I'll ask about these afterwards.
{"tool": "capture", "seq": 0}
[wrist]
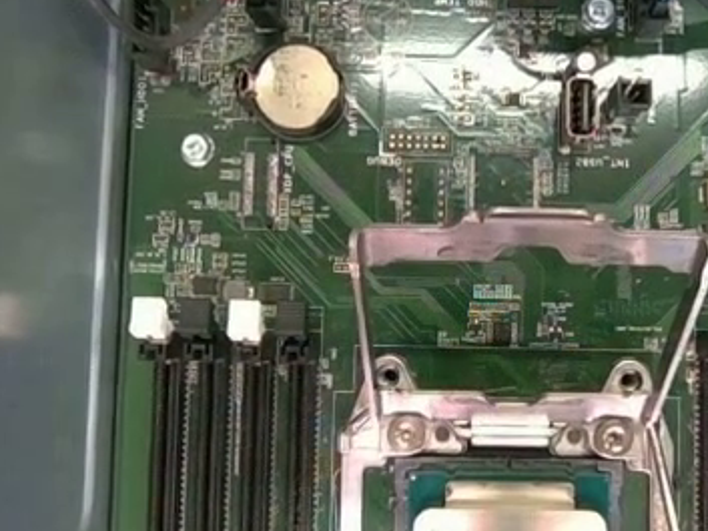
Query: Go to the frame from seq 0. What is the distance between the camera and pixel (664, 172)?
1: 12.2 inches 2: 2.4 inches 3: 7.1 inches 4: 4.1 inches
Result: 3
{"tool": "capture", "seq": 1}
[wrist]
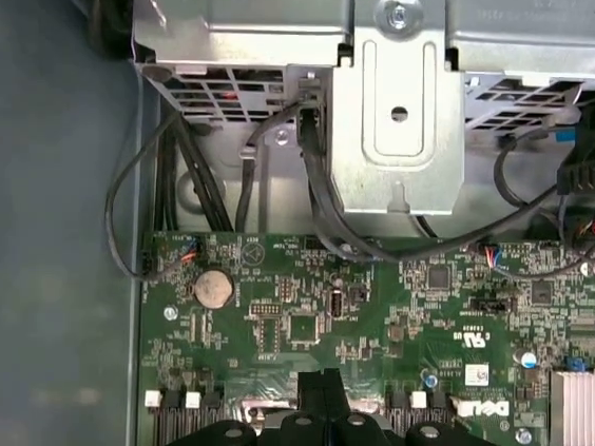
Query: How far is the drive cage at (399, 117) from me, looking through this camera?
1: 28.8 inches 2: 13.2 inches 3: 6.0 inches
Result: 3
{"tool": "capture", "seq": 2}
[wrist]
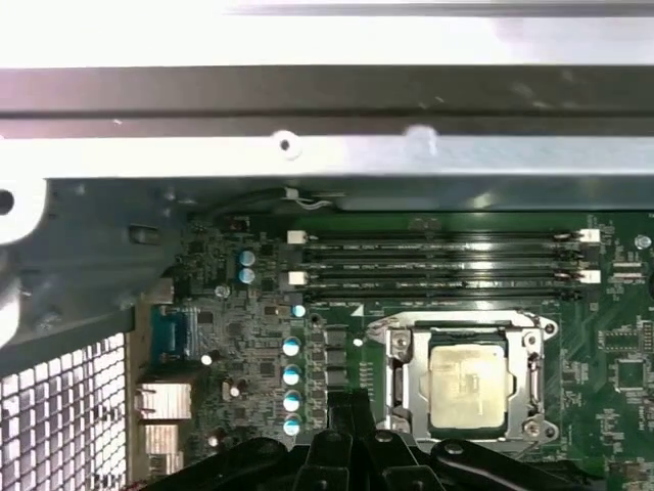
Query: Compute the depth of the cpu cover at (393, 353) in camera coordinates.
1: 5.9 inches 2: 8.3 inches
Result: 2
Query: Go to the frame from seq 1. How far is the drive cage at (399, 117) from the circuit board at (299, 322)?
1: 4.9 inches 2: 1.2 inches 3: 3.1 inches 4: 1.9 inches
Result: 1
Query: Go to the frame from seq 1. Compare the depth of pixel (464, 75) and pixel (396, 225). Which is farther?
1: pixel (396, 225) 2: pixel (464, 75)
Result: 1
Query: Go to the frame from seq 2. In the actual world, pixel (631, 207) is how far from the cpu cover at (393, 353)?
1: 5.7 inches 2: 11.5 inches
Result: 1
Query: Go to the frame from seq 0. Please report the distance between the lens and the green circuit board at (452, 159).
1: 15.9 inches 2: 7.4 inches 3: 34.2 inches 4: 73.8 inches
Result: 2
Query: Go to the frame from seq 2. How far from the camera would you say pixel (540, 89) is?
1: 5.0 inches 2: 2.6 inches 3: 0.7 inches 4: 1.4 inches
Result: 2
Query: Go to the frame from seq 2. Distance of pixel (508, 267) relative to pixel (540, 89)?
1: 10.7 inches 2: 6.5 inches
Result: 2
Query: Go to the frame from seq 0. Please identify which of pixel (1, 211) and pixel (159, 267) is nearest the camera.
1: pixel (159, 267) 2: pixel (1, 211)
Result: 2
